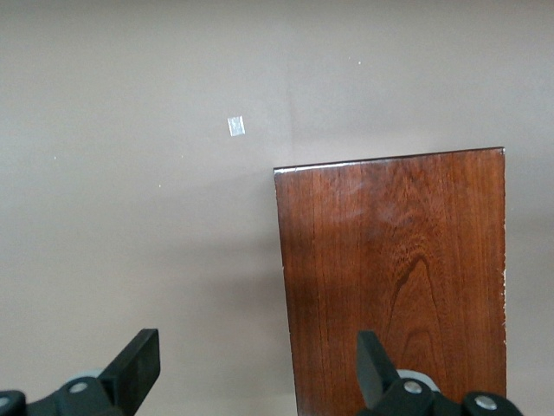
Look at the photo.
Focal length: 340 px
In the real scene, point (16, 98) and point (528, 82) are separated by 86 centimeters, point to point.
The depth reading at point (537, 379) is 63 centimeters.
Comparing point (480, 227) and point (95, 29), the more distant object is point (95, 29).
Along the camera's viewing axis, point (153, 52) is 54 centimeters out.
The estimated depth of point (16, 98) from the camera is 55 centimeters.
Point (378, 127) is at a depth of 56 centimeters.
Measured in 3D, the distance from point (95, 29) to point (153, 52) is 10 centimeters.
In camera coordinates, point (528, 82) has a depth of 56 centimeters.
